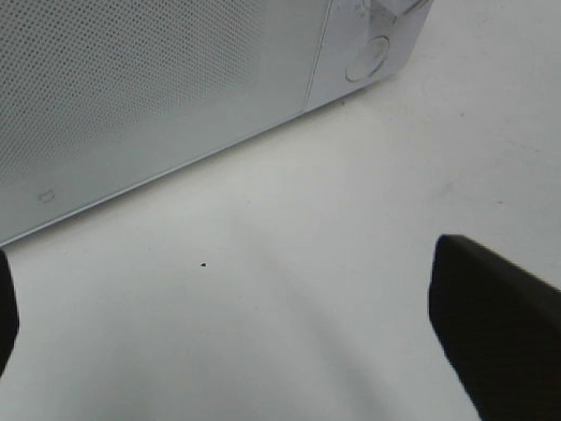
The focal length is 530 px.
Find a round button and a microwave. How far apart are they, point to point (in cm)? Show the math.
Round button: pixel (370, 57), depth ≈ 35.3 cm
Microwave: pixel (68, 64), depth ≈ 22.3 cm
Difference in the image plane ≈ 16.5 cm
Depth difference = 35.3 - 22.3 = 13.0 cm
Straight-line distance = √(difference in the image plane² + depth difference²) = √(16.5² + 13.0²) = 21.0 cm
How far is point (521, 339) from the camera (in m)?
0.090
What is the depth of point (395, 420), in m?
0.261
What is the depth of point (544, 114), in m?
0.393
